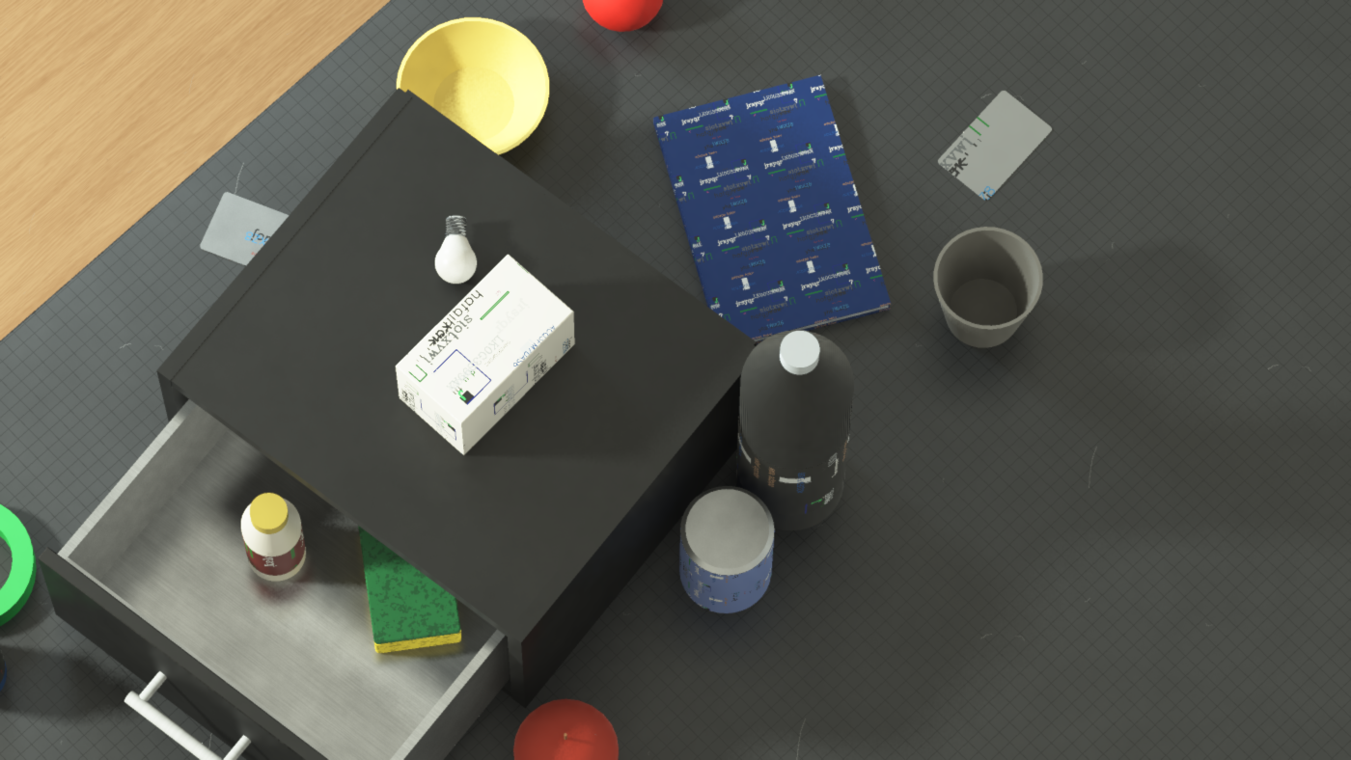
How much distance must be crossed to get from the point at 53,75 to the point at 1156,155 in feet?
4.452

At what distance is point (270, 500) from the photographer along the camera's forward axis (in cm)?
459.3

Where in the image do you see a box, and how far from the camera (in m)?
(485, 354), 4.497 m

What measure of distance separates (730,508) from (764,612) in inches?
4.92

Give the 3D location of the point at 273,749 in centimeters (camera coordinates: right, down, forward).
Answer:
(-31.2, 28.7, 453.0)

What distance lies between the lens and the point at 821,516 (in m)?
4.709

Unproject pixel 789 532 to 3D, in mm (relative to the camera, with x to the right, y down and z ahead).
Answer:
(92, 123, 4718)

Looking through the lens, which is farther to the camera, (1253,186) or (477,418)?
(1253,186)

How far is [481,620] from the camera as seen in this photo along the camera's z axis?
4.675m

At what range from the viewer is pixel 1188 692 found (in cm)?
467.6

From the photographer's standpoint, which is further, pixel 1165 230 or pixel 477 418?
pixel 1165 230

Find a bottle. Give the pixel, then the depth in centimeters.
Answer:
(795, 426), 449.3 centimeters

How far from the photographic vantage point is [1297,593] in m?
4.704

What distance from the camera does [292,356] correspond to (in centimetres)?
457.5

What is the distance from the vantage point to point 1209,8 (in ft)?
15.992

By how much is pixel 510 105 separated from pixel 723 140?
18.0 centimetres

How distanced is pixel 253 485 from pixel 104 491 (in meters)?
0.122

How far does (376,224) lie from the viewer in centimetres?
461.3
